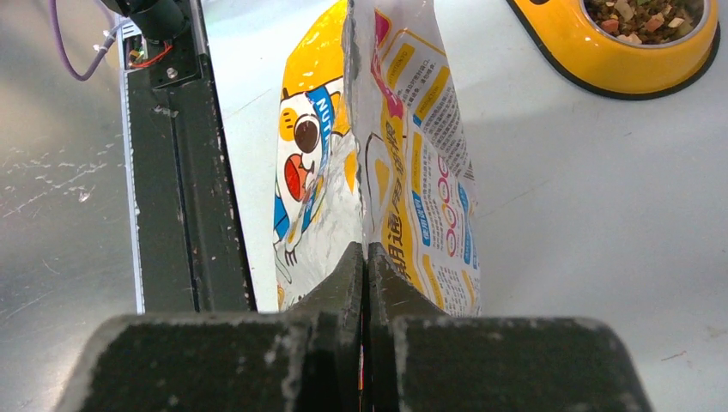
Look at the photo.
Prompt: For the yellow feeder at x=602, y=61, what's the left/right correction for the gripper? Roughly is fine.
Response: right by 11 in

Prompt: For the black rail at x=185, y=172, what's the left/right correction for the gripper? Roughly is fine.
Response: left by 9 in

Prompt: The foil at x=385, y=146 is to the right of the end effector, true? (yes/no)
Response: yes

Prompt: How far forward must the end effector still travel before its fingertips come level with the yellow feeder at x=602, y=61? Roughly is fine.
Response: about 13 in

